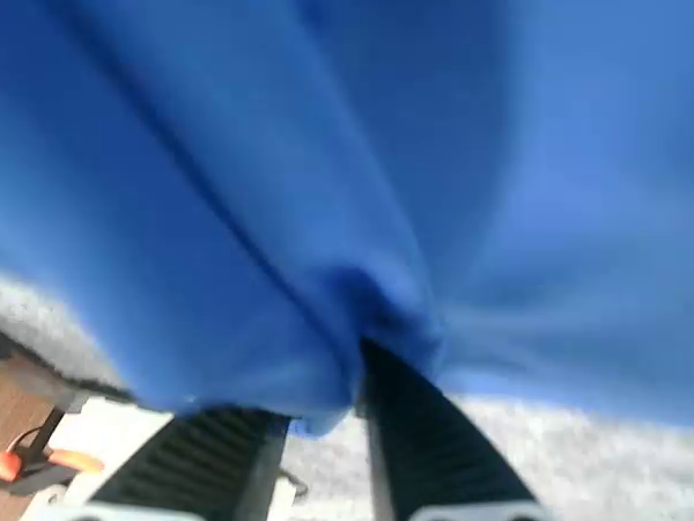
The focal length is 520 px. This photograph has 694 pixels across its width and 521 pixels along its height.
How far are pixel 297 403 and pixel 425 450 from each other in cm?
4.1

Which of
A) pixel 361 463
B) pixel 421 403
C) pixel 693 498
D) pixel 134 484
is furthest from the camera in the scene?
pixel 361 463

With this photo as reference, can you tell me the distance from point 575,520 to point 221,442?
0.529 ft

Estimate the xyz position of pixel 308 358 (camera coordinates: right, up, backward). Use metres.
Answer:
(-0.010, -0.024, -0.129)

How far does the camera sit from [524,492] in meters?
0.082

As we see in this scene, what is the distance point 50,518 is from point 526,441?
0.127m

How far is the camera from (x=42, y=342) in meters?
0.186

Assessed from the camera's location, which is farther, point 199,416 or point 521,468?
point 521,468

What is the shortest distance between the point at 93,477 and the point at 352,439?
0.420ft

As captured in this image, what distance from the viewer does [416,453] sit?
0.092 m

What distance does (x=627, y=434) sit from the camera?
138 mm

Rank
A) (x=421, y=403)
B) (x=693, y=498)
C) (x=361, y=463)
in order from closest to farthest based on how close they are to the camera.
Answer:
1. (x=421, y=403)
2. (x=693, y=498)
3. (x=361, y=463)

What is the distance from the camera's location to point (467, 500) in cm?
8.1

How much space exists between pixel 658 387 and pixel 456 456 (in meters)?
0.061

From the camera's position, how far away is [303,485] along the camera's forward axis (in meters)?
0.237

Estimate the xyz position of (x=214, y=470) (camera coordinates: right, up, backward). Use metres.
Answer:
(-0.022, -0.035, -0.087)

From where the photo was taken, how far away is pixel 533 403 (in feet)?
0.437

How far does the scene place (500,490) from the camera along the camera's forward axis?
83 mm

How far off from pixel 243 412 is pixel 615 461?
114mm

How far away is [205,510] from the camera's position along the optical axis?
79mm

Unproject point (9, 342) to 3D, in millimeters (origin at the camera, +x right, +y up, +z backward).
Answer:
(-122, -30, -191)

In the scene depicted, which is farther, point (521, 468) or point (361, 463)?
point (361, 463)
